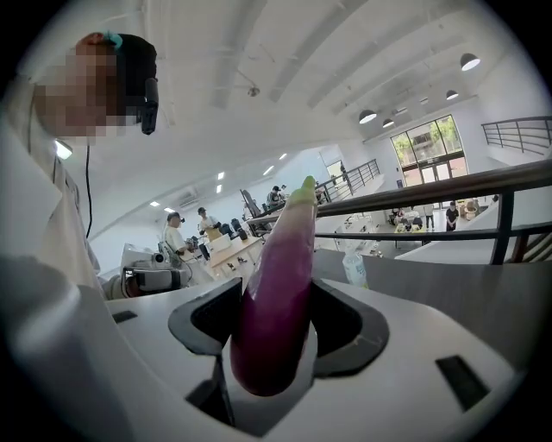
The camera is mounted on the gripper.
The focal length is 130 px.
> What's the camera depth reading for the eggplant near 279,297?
It's 0.08 metres away.
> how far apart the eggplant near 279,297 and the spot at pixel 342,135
approx 5.91 metres
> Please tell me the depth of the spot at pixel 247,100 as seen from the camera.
I'd say 2.46 metres.
